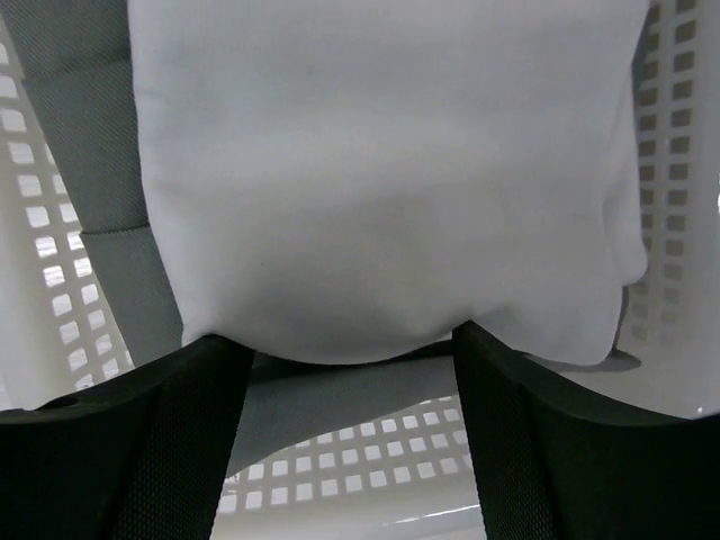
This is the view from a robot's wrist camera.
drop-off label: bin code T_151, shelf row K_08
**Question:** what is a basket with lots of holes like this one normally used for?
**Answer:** it's normally used for holding or carrying things like laundry.

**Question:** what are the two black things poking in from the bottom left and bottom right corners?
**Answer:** they're the fingers of the gripper.

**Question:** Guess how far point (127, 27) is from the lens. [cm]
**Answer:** 11.5 cm

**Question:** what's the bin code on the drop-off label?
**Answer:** the bin code is T_151.

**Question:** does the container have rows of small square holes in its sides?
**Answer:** yes, its sides have rows of small square holes.

